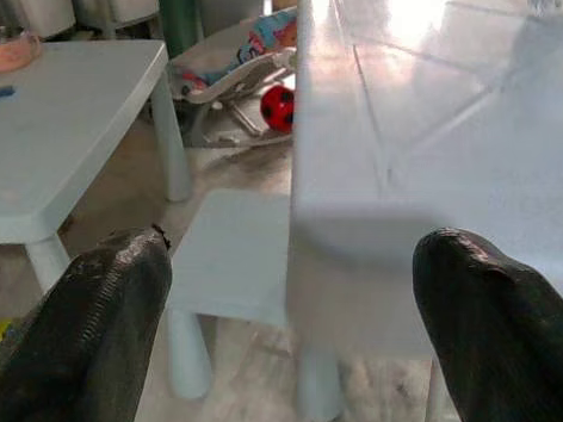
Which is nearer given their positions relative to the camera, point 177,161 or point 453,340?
point 453,340

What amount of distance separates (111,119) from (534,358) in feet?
2.692

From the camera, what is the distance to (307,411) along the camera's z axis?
812mm

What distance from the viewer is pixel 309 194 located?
16.6 centimetres

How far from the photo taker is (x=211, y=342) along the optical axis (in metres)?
0.930

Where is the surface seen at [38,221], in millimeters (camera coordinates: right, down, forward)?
(-306, 13, 594)

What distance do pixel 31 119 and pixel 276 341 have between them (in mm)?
598

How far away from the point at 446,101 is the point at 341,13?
0.139 m

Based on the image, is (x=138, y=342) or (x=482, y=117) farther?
(x=482, y=117)

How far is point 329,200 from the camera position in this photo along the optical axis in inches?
6.41

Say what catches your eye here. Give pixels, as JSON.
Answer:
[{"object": "red ball", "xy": [279, 110]}]

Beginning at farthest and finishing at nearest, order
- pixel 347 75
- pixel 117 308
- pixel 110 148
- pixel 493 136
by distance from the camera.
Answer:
pixel 110 148
pixel 347 75
pixel 493 136
pixel 117 308

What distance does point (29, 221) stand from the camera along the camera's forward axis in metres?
0.589

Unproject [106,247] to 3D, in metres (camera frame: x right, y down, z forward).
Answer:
(-0.032, 0.007, 0.087)

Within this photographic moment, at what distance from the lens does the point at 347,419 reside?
32.64 inches

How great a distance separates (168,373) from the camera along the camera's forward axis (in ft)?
2.899

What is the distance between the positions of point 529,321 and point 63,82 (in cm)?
99.6

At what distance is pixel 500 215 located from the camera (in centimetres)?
15.6
